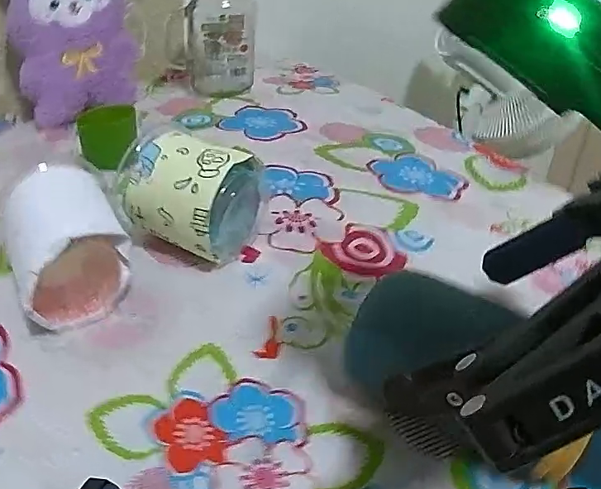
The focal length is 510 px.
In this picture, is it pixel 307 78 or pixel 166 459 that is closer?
pixel 166 459

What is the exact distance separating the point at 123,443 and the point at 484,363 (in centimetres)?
15.8

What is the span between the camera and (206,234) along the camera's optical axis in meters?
0.281

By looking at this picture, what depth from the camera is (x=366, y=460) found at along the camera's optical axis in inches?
7.94

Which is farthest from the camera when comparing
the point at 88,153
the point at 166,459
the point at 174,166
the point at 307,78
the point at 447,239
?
the point at 307,78

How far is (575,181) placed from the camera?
128.4cm

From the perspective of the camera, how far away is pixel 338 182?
40.4cm

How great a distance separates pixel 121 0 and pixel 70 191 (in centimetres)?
37.1

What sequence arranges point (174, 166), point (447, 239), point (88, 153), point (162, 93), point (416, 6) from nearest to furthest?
point (174, 166) < point (447, 239) < point (88, 153) < point (162, 93) < point (416, 6)

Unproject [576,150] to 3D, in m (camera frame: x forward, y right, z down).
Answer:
(1.246, 0.748, -0.289)

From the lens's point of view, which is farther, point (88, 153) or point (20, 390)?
point (88, 153)

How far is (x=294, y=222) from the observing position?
0.346m

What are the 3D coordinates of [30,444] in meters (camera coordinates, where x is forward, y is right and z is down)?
(0.198, -0.127, 0.086)

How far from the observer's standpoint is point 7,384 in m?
0.226

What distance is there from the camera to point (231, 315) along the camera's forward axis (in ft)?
0.899

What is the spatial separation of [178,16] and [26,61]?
0.739ft

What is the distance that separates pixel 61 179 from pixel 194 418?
0.500 feet

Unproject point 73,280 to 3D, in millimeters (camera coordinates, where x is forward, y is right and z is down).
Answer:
(249, -119, 15)

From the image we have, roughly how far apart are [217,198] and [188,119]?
0.881ft

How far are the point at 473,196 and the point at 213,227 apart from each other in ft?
0.738

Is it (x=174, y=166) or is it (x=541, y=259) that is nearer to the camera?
(x=541, y=259)

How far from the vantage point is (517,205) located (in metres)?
0.398

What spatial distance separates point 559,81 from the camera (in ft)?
0.322
